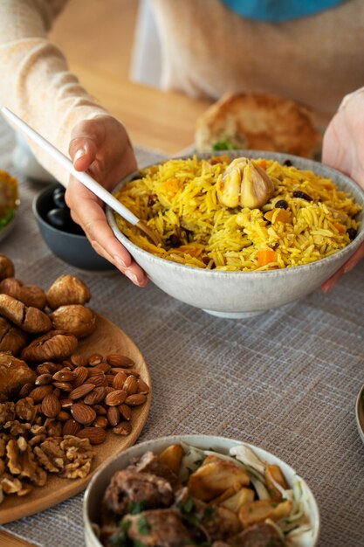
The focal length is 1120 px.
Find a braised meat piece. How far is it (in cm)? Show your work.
Location: (136, 492)
Edge pixels: (105, 494), (171, 489)
Size in pixels = √((171 - 105)² + (494 - 489)²) = 66 px
Physical size ≈ 4.5 cm
Depth = focal length × physical size / size in pixels = 1120 × 4.5 / 66 = 76.4 cm
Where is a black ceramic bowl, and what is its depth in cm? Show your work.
Location: (66, 236)
Edge pixels: (34, 197), (95, 271)
Size in pixels = √((95 - 34)² + (271 - 197)²) = 96 px
Physical size ≈ 9.0 cm
Depth = focal length × physical size / size in pixels = 1120 × 9.0 / 96 = 105.0 cm
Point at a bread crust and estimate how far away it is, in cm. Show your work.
Location: (258, 125)
Edge pixels: (197, 120), (317, 129)
Size in pixels = √((317 - 197)² + (129 - 120)²) = 120 px
Physical size ≈ 14.0 cm
Depth = focal length × physical size / size in pixels = 1120 × 14.0 / 120 = 130.7 cm
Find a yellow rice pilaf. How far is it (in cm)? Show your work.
Location: (238, 227)
Edge pixels: (116, 215), (357, 225)
Size in pixels = √((357 - 116)² + (225 - 215)²) = 241 px
Physical size ≈ 20.9 cm
Depth = focal length × physical size / size in pixels = 1120 × 20.9 / 241 = 97.1 cm
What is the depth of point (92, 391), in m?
0.89
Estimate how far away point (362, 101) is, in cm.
108.1
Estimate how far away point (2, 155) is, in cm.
128.3
